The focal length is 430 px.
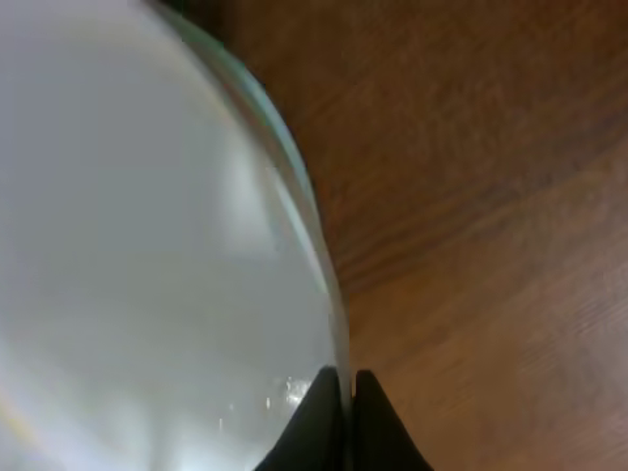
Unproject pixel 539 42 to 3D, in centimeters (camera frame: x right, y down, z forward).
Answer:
(6.9, -5.9, 12.4)

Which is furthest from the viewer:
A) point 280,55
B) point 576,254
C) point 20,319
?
point 20,319

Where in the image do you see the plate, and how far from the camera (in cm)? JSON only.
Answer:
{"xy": [101, 236], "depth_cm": 16.2}

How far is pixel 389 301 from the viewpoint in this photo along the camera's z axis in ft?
0.476

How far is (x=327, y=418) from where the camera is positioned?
71mm

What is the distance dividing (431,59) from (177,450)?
165mm

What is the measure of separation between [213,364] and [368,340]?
0.056 m

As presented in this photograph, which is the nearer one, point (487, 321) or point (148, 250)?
point (487, 321)

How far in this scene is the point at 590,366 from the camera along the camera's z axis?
0.419 ft

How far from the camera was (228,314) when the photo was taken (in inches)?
5.95

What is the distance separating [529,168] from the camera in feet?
0.419

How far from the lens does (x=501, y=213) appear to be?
13.1 centimetres

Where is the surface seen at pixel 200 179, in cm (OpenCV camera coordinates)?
(-3.8, -1.9, 14.6)

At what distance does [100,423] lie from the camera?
0.168 meters

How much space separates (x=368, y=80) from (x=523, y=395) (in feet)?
0.382

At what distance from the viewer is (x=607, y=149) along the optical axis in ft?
0.396

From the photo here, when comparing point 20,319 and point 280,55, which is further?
point 20,319

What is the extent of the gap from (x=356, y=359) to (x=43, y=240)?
0.126 metres
